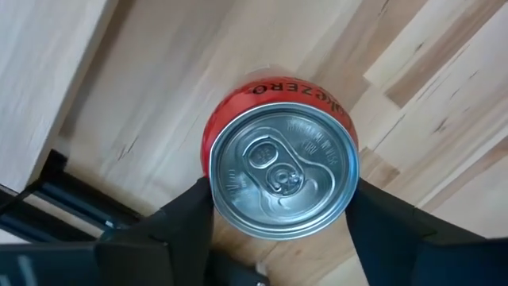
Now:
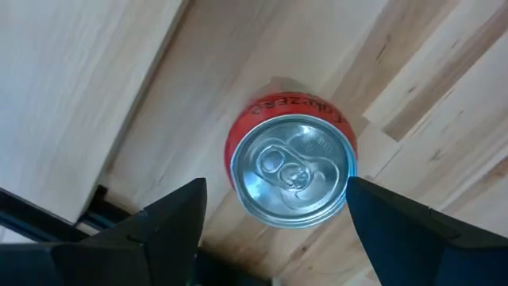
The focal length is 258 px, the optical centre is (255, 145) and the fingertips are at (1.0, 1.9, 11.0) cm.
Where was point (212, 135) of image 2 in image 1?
[189, 97]
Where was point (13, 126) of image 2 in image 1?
out of view
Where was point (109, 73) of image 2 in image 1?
out of view
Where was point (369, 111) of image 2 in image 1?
[371, 70]
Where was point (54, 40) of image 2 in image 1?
out of view
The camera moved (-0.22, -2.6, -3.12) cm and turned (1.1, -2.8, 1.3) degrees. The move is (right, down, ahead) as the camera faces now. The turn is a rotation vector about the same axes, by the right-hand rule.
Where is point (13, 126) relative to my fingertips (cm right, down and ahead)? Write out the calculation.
In image 1: out of view, so can't triangulate
Depth: about 19.5 cm
Right of the camera: about -18.5 cm
Down from the camera: about -1.4 cm
Offset = (right, down, depth) - fingertips = (-18.5, -1.4, 19.5) - (1.0, 1.9, 11.0) = (-19.5, -3.3, 8.5) cm
Would closing now pinch that exact spot? no
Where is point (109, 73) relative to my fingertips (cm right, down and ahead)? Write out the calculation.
In image 1: out of view, so can't triangulate
Depth: about 17.8 cm
Right of the camera = (x - centre x) * depth / focal length = (109 - 255) * 17.8 / 258 = -10.1 cm
Down from the camera = (y - centre y) * depth / focal length = (73 - 145) * 17.8 / 258 = -5.0 cm
Offset = (right, down, depth) - fingertips = (-10.1, -5.0, 17.8) - (1.0, 1.9, 11.0) = (-11.1, -6.9, 6.8) cm
Would closing now pinch that exact spot? no
